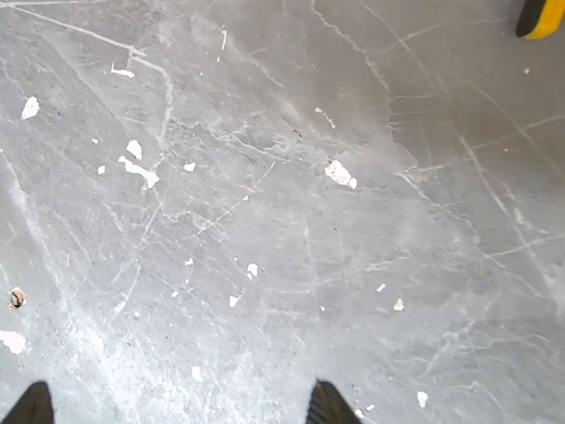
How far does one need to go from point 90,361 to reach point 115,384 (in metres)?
0.017

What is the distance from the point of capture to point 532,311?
23.7cm

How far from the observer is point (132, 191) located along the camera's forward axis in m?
0.240

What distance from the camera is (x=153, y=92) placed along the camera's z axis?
23.6 cm

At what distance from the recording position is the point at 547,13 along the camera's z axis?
213mm

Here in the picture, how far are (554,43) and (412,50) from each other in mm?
54

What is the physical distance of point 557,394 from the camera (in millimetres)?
239

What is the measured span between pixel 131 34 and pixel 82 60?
31mm

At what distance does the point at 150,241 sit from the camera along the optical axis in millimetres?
242

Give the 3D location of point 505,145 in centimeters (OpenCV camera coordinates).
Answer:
(9.1, -2.8, 23.2)

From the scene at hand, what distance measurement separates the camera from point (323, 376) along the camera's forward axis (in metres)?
0.242

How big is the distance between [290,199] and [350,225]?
2.8 centimetres

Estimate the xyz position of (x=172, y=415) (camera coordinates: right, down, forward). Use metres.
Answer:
(-0.056, 0.091, 0.247)

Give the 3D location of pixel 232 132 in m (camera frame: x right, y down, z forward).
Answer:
(-0.025, -0.037, 0.236)

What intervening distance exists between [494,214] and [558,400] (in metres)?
0.072

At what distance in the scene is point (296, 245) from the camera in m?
0.239

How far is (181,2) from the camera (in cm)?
23.2

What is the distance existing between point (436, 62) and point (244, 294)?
0.132 metres
